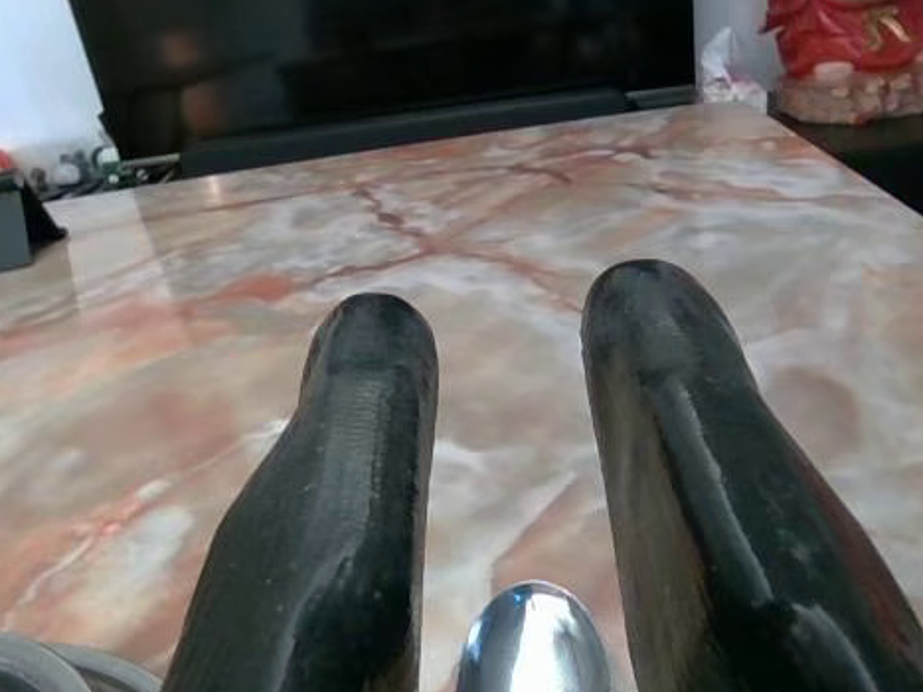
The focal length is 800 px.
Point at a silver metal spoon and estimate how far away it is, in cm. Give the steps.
Position in the image: (534, 677)
Edge pixels: (457, 674), (611, 674)
Apparent size = 611 - 457 = 154 px
Physical size: about 3.9 cm
Depth = focal length * physical size / apparent size = 800 * 3.9 / 154 = 20.3 cm
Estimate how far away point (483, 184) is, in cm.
63.9
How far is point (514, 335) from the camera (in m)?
0.394
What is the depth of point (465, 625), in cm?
23.5
